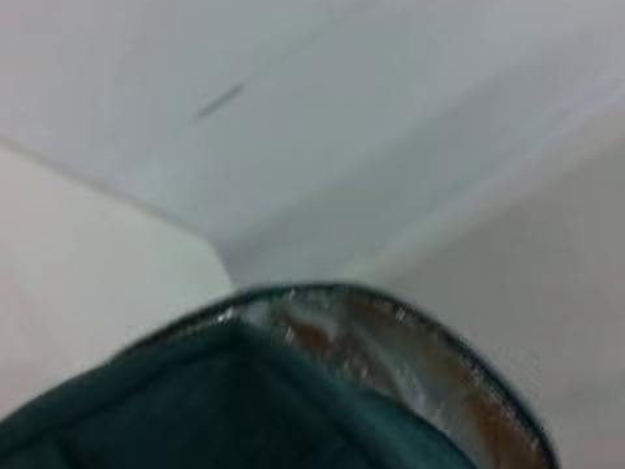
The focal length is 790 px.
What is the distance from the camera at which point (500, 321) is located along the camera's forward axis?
1419mm

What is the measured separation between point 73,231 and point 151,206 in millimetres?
164

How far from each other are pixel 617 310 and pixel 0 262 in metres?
1.156

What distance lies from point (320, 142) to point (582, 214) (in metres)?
0.756

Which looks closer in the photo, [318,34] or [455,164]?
[318,34]

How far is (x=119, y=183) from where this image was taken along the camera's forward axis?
2.128ft

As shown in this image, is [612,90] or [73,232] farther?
[612,90]

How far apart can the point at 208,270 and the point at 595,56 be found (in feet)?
1.723

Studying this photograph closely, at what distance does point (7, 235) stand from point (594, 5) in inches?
24.63

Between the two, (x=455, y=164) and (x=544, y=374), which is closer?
(x=455, y=164)

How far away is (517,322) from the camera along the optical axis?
1.410 m

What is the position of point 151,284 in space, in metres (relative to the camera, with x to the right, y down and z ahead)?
(-0.130, 0.040, 0.635)

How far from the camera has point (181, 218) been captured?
30.52 inches

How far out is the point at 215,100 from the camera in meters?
0.610

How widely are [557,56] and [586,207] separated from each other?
21.55 inches

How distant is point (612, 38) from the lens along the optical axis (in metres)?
0.931

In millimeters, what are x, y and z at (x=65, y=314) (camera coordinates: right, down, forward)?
(-151, 49, 480)

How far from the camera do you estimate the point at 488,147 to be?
1.083 meters

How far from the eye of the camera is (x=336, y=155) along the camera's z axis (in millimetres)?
836

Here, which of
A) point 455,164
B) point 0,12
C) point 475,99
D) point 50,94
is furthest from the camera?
point 455,164

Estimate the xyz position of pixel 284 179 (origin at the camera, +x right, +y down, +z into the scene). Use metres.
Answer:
(-0.029, -0.058, 0.821)

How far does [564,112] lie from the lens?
1106mm

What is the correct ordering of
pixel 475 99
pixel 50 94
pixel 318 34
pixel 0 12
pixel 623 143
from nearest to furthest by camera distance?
1. pixel 0 12
2. pixel 50 94
3. pixel 318 34
4. pixel 475 99
5. pixel 623 143
